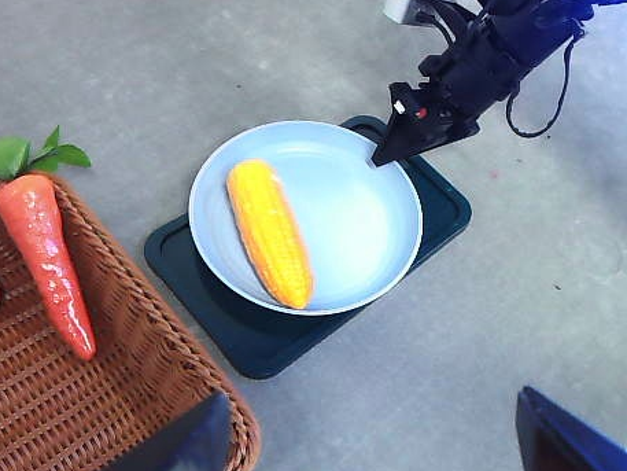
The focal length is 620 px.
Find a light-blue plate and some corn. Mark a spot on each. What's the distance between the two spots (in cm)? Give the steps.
Light-blue plate: at (365, 221), depth ≈ 58.3 cm
Corn: at (270, 234), depth ≈ 51.7 cm
Difference across the image ≈ 7.9 cm
Depth difference = 58.3 - 51.7 = 6.6 cm
Straight-line distance = sqrt(difference across the image^2 + depth difference^2) = sqrt(7.9^2 + 6.6^2) = 10.3 cm
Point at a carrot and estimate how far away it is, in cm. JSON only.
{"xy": [47, 258], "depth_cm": 45.3}
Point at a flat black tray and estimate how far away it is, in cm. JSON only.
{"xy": [235, 341], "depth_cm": 50.0}
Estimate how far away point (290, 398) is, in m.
0.487
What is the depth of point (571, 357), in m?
0.548
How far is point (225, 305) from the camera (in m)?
0.517
